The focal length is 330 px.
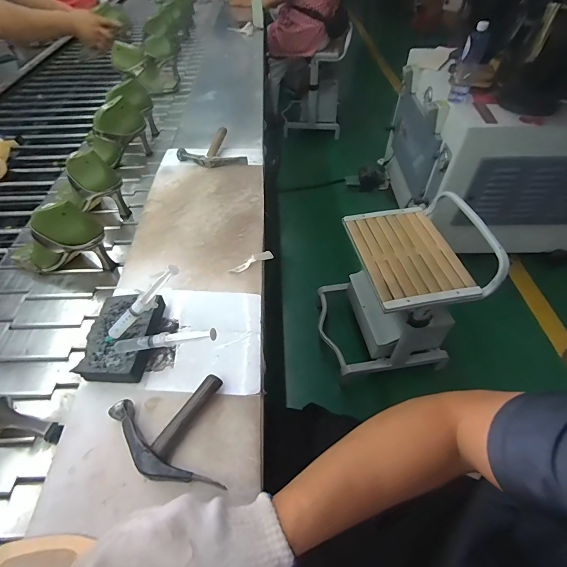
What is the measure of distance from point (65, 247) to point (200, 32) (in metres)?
2.081

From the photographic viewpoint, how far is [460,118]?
46.42 inches

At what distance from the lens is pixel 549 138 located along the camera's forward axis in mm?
1157

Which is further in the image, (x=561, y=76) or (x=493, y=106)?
(x=493, y=106)

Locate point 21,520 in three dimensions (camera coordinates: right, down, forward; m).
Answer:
(-0.327, 0.295, 0.416)

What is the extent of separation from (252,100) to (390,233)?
599 millimetres

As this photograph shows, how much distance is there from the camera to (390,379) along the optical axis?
121.4cm

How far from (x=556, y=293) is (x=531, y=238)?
33.4cm

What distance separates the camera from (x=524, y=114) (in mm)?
1223

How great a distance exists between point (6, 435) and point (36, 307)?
0.246m

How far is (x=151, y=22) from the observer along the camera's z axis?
57.25 inches

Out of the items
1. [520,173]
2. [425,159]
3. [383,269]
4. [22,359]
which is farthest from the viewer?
[425,159]

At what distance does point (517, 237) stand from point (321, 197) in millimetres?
1003

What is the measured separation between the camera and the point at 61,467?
0.406 m

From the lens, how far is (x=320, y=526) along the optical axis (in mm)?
290

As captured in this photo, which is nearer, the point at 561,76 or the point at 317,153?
the point at 561,76

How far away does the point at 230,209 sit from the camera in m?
0.711

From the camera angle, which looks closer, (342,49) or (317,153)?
(342,49)

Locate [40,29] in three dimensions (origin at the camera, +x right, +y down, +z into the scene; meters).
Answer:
(-0.819, -0.856, 1.124)

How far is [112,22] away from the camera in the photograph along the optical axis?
122.9 centimetres

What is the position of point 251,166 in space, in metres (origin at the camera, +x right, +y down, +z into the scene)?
(-0.078, -0.284, 0.810)

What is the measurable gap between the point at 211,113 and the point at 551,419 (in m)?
1.072

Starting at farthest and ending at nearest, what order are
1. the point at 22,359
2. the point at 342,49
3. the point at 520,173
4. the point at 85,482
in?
the point at 342,49, the point at 520,173, the point at 22,359, the point at 85,482
